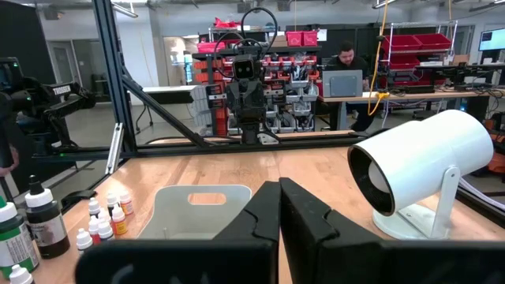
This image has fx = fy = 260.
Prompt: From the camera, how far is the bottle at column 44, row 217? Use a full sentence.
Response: From the lens, the bottle at column 44, row 217 is about 34.3 cm away.

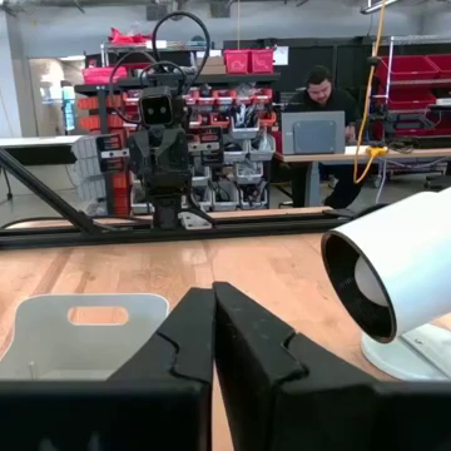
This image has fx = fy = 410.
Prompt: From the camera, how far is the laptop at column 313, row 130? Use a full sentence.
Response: From the lens, the laptop at column 313, row 130 is about 220.2 cm away.

